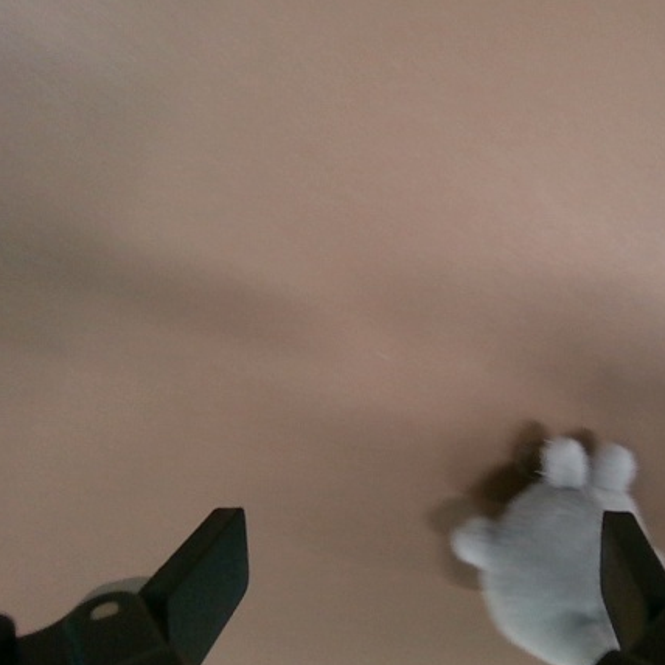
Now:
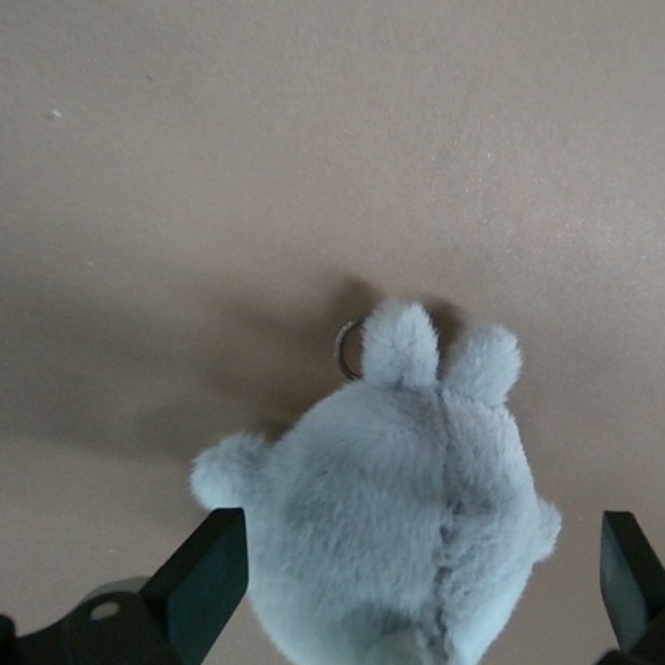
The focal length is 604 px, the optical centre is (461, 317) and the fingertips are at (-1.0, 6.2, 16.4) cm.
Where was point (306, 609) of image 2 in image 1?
[530, 615]
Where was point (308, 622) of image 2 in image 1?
[532, 622]
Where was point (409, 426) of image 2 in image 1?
[575, 510]
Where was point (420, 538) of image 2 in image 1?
[590, 573]
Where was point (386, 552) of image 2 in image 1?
[572, 582]
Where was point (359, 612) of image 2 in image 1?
[561, 615]
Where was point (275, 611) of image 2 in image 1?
[511, 617]
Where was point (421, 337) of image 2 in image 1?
[576, 458]
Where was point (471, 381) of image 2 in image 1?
[606, 480]
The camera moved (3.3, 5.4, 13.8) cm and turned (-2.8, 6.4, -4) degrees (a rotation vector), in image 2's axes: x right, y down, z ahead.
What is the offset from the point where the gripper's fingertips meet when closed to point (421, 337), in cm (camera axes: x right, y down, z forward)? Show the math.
Same point in image 1: (576, 458)
Lens distortion: small
Without the rotation = (576, 458) rotated by (2.8, -6.4, 4) degrees = (498, 431)
Shift in y = 431 - 337 = 94 px
Pixels from centre = 431 - 317 = 114 px
Depth = (focal length × move down - pixels from centre × move ahead) / shift = (604 × 5.4 - 114 × 13.8) / 94 = (3261.6 - 1573.2) / 94 = 1688.4 / 94 = 18.0 cm
Right of the camera = (x - centre x) × depth / focal length = (421 - 461) × 18.0 / 604 = -1.2 cm
Down from the camera = (y - centre y) × depth / focal length = (337 - 317) × 18.0 / 604 = 0.6 cm
From the fingertips = (right, down, depth) - fingertips = (-1.2, 0.6, 18.0) - (-1.0, 6.2, 16.4) = (-0.2, -5.6, 1.6) cm
Between the fingers? no
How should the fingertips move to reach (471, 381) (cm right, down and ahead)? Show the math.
Same point in image 1: (606, 480)
Lens distortion: small
Without the rotation = (606, 480) rotated by (2.8, -6.4, 4) degrees = (525, 453)
Shift in y = 453 - 381 = 72 px
Pixels from centre = 453 - 317 = 136 px
Depth = (focal length × move down - pixels from centre × move ahead) / shift = (604 × 5.4 - 136 × 13.8) / 72 = (3261.6 - 1876.8) / 72 = 1384.8 / 72 = 19.2 cm
Right of the camera = (x - centre x) × depth / focal length = (471 - 461) × 19.2 / 604 = 0.3 cm
Down from the camera = (y - centre y) × depth / focal length = (381 - 317) × 19.2 / 604 = 2.0 cm
From the fingertips = (right, down, depth) - fingertips = (0.3, 2.0, 19.2) - (-1.0, 6.2, 16.4) = (1.3, -4.2, 2.8) cm
Between the fingers? no
